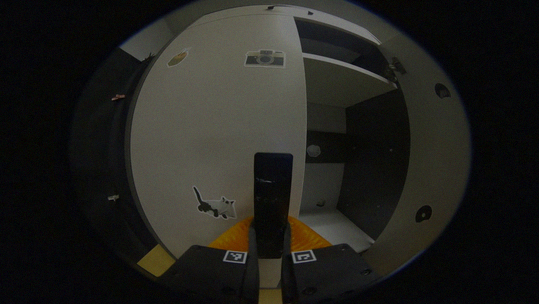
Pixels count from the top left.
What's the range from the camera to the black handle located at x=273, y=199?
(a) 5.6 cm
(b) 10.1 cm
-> b
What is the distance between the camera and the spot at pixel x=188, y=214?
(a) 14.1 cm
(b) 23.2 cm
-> a
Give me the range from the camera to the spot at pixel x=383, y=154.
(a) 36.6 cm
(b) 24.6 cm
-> b
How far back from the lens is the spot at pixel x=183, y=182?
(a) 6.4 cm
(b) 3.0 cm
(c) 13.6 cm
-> c
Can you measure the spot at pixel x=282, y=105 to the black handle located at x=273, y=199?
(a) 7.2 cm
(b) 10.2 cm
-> b
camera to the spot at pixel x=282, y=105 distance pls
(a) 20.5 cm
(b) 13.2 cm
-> b
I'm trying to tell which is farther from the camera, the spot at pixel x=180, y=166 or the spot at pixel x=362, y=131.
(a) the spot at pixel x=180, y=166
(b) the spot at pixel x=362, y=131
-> b
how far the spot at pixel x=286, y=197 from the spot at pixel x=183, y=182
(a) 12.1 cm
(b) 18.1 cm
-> a
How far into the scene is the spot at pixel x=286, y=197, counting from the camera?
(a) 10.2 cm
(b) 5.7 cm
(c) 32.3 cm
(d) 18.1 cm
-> a
